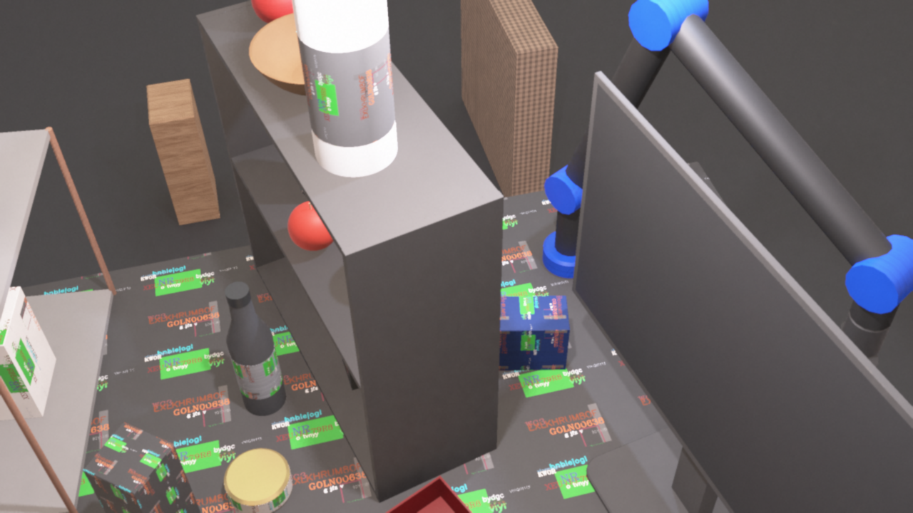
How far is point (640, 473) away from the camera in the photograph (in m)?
1.309

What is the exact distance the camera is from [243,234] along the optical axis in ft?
9.102

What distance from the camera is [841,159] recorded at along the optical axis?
2956 mm

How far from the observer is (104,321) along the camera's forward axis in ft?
4.929

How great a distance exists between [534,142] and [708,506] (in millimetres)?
1534

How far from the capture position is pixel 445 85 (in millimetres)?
3239

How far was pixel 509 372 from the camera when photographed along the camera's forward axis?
143.8cm

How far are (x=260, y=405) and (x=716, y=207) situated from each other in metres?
0.710

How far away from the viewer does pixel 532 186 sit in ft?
9.045

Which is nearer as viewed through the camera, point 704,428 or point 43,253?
point 704,428

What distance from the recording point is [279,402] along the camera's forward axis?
4.558ft

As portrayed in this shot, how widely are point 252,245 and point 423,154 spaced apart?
0.564 m

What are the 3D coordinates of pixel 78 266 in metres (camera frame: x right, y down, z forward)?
(-1.025, 0.028, 2.696)

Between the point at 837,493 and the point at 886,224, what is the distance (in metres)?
2.052

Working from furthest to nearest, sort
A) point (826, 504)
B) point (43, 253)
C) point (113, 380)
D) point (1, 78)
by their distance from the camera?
point (1, 78), point (43, 253), point (113, 380), point (826, 504)

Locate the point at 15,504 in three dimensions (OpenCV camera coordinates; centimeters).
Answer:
(-57.3, 32.2, 129.0)

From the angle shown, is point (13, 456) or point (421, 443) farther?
point (13, 456)
